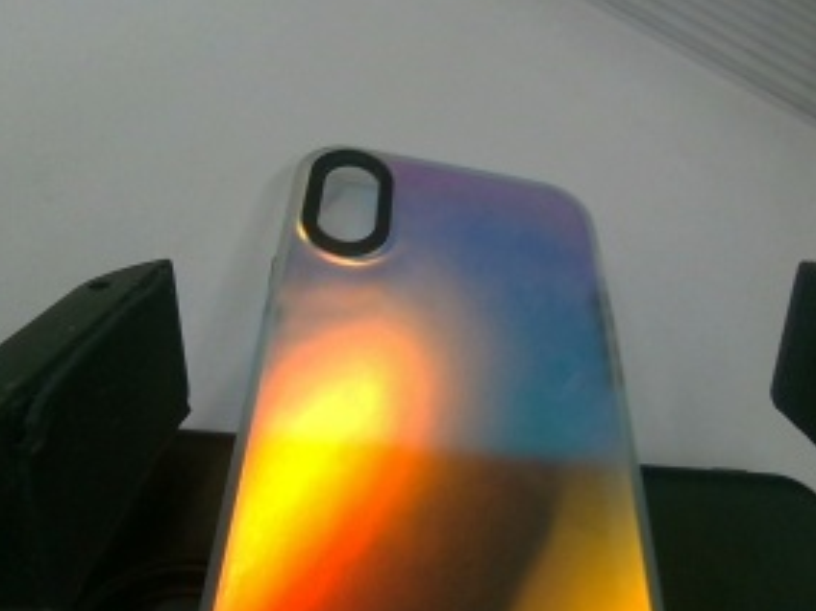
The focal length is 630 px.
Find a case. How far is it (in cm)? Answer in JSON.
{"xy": [436, 407], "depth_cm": 11.5}
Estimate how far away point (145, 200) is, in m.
0.143
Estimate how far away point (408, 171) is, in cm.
14.7
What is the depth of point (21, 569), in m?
0.061
